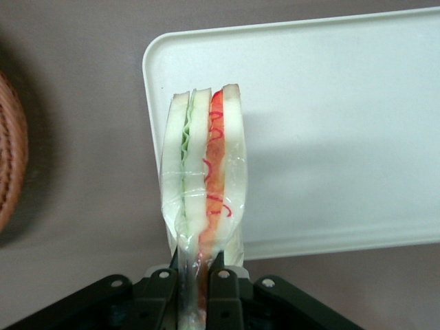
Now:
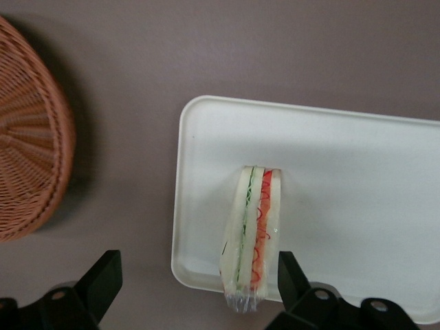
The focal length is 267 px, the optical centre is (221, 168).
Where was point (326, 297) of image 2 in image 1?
on the gripper
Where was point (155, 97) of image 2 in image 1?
[109, 51]
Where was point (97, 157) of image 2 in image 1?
[57, 138]
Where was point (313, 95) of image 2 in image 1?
[283, 12]
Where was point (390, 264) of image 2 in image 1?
[404, 183]
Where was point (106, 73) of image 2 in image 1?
[45, 35]
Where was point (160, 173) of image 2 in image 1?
[134, 140]
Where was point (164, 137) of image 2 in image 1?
[130, 97]
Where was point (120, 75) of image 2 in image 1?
[62, 33]
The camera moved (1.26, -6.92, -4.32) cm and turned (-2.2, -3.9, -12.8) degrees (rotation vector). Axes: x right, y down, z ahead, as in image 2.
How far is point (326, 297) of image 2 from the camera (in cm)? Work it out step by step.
Match in image 1: it moves with the camera, so can't triangulate
Depth ≈ 10.1 cm
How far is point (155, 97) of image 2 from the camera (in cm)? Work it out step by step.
Match in image 1: (109, 51)
Lens distortion: small
Without the rotation = (109, 51) rotated by (2.2, 3.9, 12.8) degrees = (157, 21)
Parallax in y = 21 - 97 = -76 px
Pixels from centre = 21 - 168 = -147 px
Depth = (focal length * move down - pixels from centre * move ahead) / parallax = (267 * (-6.92) - (-147) * (-4.32)) / (-76) = (-1847.64 - 635.04) / (-76) = -2482.68 / (-76) = 32.7 cm
